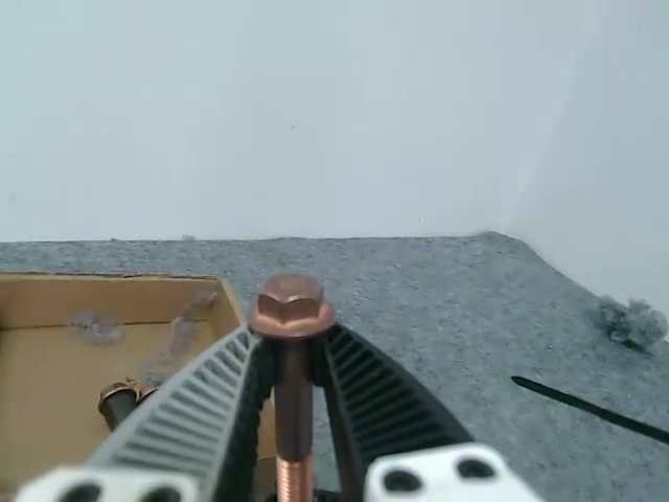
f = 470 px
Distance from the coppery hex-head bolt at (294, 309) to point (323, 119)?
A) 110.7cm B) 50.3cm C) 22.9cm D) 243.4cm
B
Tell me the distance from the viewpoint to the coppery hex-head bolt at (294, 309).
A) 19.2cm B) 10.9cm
B
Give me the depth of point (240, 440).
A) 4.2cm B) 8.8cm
B
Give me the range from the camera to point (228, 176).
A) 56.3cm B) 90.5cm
A
